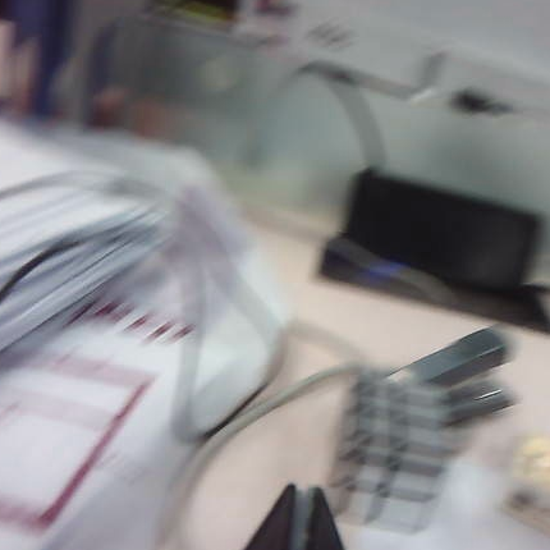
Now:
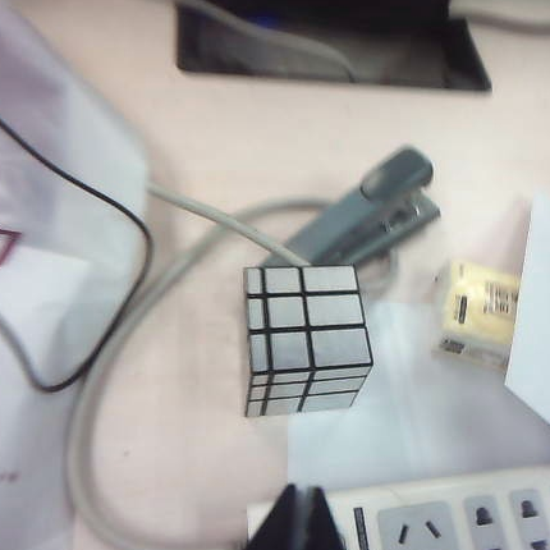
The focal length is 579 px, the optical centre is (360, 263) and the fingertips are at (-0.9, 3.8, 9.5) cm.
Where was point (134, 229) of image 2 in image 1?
[266, 351]
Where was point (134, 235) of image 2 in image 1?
[265, 355]
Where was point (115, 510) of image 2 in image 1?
out of view
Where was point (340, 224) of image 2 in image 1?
[431, 371]
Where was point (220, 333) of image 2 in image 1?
[312, 449]
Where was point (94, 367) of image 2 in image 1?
[212, 437]
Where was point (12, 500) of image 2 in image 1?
[125, 501]
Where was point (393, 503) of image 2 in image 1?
out of view
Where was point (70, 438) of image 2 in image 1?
[179, 482]
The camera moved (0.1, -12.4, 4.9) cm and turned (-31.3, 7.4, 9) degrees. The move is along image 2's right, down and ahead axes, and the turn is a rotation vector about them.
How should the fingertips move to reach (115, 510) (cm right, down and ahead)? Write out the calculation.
Match in image 1: out of view, so can't triangulate
Estimated depth: about 26.6 cm
Right of the camera: about -11.1 cm
Down from the camera: about 11.3 cm
Offset = (right, down, depth) - fingertips = (-11.1, 11.3, 26.6) - (-0.9, 3.8, 9.5) = (-10.2, 7.5, 17.1) cm
If I closed now, would that point be between the fingertips? no
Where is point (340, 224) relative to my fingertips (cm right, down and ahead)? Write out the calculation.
Match in image 1: (431, 371)
Lens distortion: small
Corrected for the turn = (431, 371) rotated by (31.3, -7.4, -9) degrees = (347, 38)
Disparity in y = 38 - 224 = -186 px
Pixels from centre = 38 - 263 = -225 px
Depth = (focal length * move down - pixels from centre * move ahead) / disparity = (579 * (-12.4) - (-225) * 4.9) / (-186) = (-7179.6 - (-1102.5)) / (-186) = -6077.1 / (-186) = 32.7 cm
Right of the camera = (x - centre x) * depth / focal length = (340 - 360) * 32.7 / 579 = -1.1 cm
Down from the camera = (y - centre y) * depth / focal length = (224 - 263) * 32.7 / 579 = -2.2 cm
Offset = (right, down, depth) - fingertips = (-1.1, -2.2, 32.7) - (-0.9, 3.8, 9.5) = (-0.2, -6.0, 23.2) cm
If I closed now, would that point be between the fingertips? no
